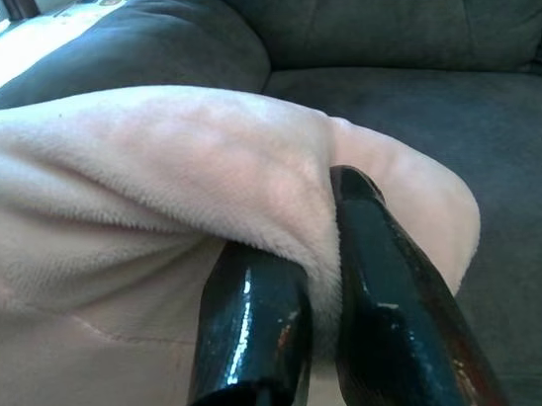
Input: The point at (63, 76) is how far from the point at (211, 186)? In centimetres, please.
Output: 46.5
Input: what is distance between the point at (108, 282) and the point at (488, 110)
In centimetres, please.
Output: 61.8
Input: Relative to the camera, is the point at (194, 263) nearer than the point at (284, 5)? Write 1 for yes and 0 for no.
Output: 1
